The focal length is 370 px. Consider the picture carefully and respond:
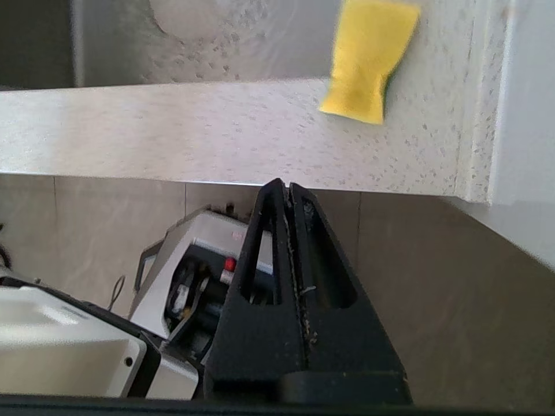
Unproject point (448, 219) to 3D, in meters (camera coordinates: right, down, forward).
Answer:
(0.546, 0.037, 1.232)

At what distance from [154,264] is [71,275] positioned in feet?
2.297

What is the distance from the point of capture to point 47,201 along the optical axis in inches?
66.25

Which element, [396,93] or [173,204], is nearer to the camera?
[396,93]

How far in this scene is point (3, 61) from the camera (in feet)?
1.690

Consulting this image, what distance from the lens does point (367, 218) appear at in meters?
1.284

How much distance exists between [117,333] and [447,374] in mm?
1134

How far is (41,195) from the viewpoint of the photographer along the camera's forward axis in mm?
1690

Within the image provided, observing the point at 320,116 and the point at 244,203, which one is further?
the point at 244,203

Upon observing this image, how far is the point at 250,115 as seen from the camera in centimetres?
36.3

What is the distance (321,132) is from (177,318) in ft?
3.360

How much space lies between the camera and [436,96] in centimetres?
32.2

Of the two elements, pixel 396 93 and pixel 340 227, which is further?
pixel 340 227

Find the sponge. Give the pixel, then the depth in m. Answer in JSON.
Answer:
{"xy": [368, 60], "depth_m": 0.313}

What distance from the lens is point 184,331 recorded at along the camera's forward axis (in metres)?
1.137

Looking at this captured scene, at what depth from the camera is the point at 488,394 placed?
1.196 meters

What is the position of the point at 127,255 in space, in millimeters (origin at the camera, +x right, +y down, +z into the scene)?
(-653, 204, 1553)

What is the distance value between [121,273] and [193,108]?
1374mm
